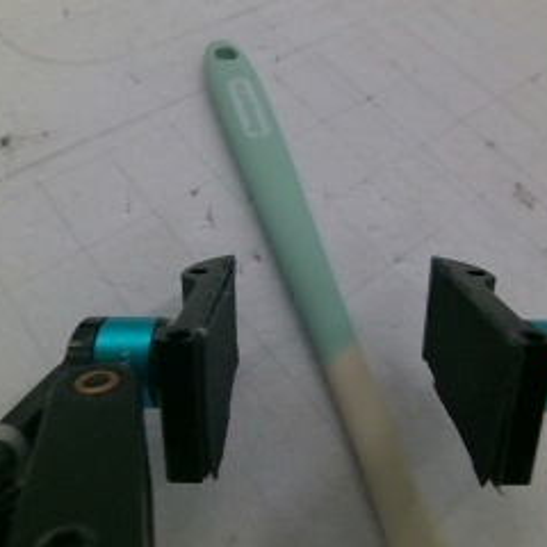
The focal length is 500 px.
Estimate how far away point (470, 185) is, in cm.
14.6
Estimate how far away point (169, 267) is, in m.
0.120
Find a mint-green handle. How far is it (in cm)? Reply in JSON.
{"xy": [249, 124], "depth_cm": 14.1}
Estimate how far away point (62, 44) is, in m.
0.155
